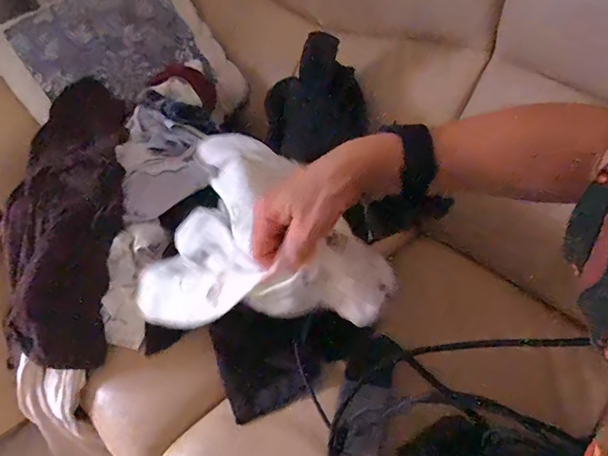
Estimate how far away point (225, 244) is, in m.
0.410
